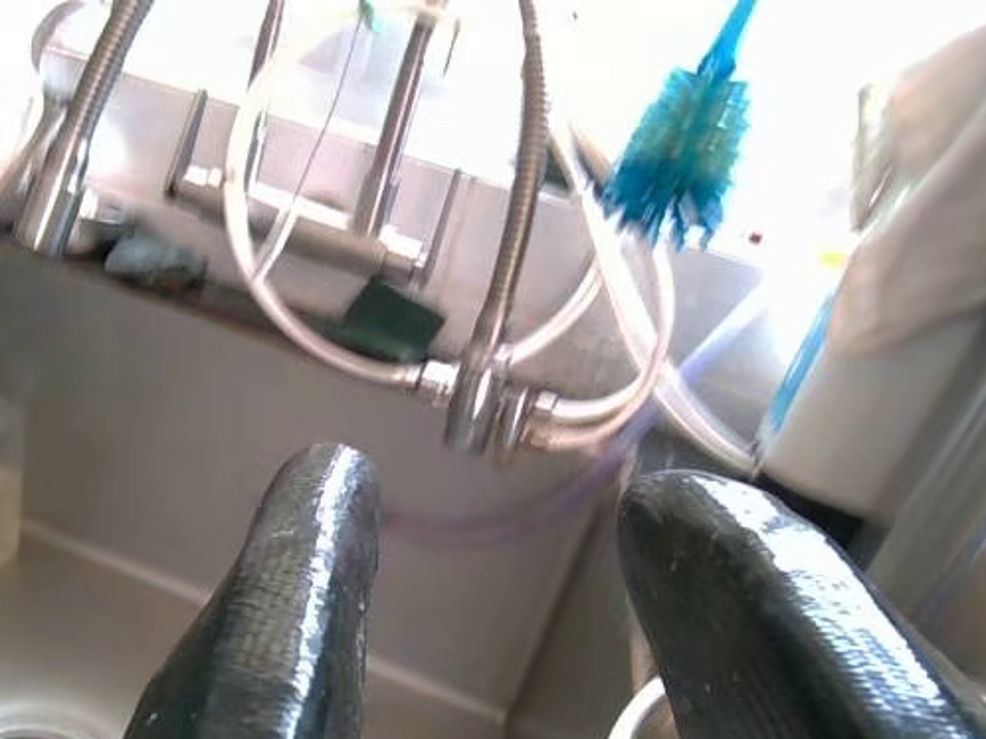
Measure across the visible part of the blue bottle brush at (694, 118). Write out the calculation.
Physical size: about 4.2 cm
Edges: (655, 98), (740, 141)
Size in pixels = sqrt((740 - 655)^2 + (141 - 98)^2) = 95 px
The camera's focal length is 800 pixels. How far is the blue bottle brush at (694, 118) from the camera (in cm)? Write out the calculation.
Distance from the camera = focal length * physical size / size in pixels = 800 * 4.2 / 95 = 35.4 cm
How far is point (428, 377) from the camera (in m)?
0.389
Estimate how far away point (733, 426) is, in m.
0.486
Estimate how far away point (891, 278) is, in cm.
35.1
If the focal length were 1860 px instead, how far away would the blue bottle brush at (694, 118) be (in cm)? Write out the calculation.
Distance from the camera = focal length * physical size / size in pixels = 1860 * 4.2 / 95 = 82.2 cm
